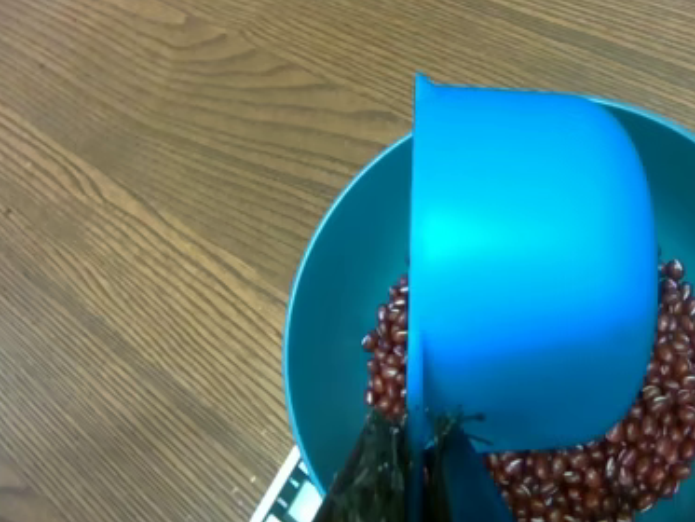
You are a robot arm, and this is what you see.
Guess how far the spot at column 545, row 161 is from the lens. Use inches. No need to be exact. 4 inches.
Report the depth value at the spot at column 686, row 431. Use inches. No need to be exact. 8 inches.
Let me know the depth of the spot at column 302, row 401. Use inches. No need to be exact. 8 inches.
The spot at column 636, row 334 from the spot at column 686, row 431, distance? Use inches. No need to be exact. 5 inches.
What's the distance to the spot at column 163, row 329 from the camera position? Use inches. No need to be exact. 14 inches.
Depth reading at the spot at column 451, row 409? Use inches. No need to be exact. 4 inches.
